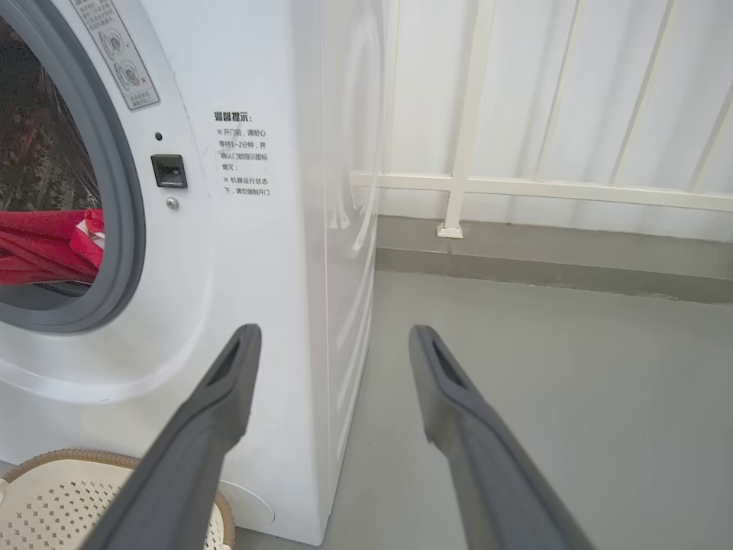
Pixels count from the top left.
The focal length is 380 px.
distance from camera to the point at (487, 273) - 42.9 inches
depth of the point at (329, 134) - 10.6 inches
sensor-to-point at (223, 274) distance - 10.0 inches
